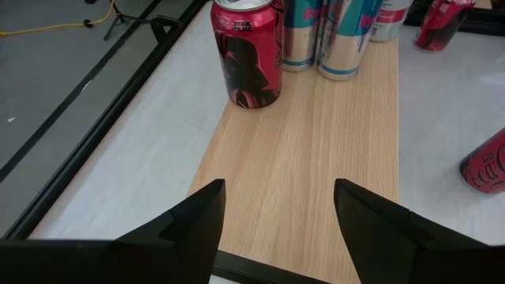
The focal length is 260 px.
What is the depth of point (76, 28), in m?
2.169
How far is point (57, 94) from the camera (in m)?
1.762
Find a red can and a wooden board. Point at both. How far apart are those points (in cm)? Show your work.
Red can: pixel (483, 165), depth ≈ 35.2 cm
Wooden board: pixel (319, 138), depth ≈ 27.2 cm
Gap across the image ≈ 25.1 cm
Depth gap = 35.2 - 27.2 = 8.0 cm
Total distance = √(gap across the image² + depth gap²) = √(25.1² + 8.0²) = 26.3 cm
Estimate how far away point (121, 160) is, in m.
0.447
